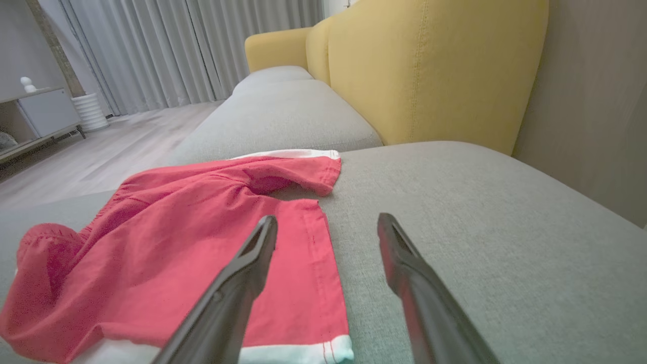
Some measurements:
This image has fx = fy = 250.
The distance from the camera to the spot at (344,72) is 1029 millimetres.
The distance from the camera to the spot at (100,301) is 180 millimetres.
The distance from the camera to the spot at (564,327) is 159 millimetres.
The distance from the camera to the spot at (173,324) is 170 millimetres.
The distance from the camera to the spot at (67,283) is 181 millimetres.
